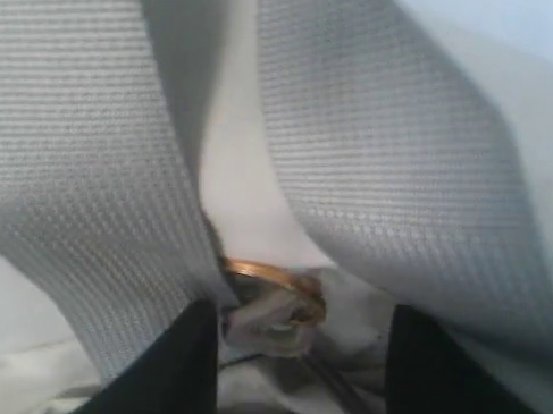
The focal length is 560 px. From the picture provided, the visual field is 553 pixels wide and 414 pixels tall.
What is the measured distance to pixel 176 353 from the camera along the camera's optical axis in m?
0.09

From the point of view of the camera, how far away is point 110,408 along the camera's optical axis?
77 mm

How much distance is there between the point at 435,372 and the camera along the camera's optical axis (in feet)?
0.29

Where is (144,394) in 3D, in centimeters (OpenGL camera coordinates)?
(-1.9, -2.6, -8.2)

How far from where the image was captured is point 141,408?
77 mm

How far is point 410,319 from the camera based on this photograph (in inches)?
4.23

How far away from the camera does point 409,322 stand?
4.18 inches

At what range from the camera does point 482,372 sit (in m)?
0.09

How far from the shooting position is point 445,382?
8.6cm

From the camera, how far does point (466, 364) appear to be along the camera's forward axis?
0.09 metres

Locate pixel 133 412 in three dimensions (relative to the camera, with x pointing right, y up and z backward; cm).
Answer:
(-1.9, -2.7, -7.7)
